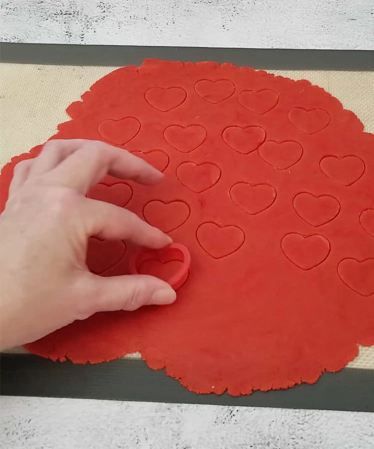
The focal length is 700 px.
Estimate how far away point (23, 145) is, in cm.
53.8
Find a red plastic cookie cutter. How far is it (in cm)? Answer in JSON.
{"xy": [164, 258], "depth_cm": 47.7}
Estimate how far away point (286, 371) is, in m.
0.444
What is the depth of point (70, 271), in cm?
41.4
